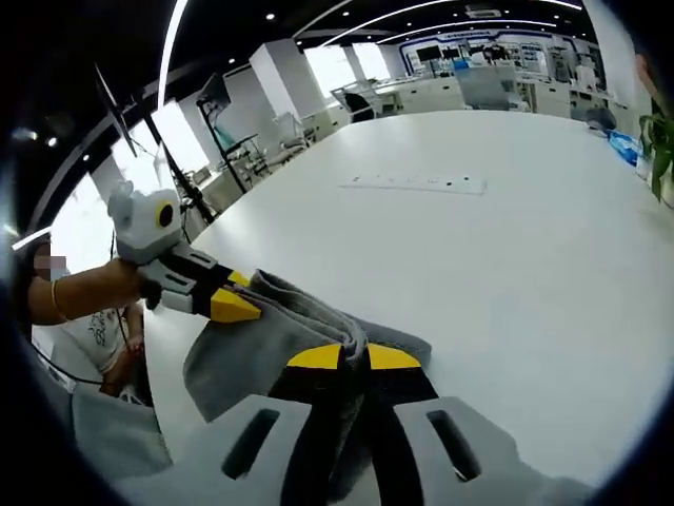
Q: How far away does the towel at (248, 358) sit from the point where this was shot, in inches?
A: 6.3 in
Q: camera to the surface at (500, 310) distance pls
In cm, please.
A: 15.9 cm
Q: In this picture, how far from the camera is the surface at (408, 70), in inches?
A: 179.8 in
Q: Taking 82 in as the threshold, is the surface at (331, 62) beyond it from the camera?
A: yes
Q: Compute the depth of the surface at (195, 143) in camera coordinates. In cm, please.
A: 344.7 cm
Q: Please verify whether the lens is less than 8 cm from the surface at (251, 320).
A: no
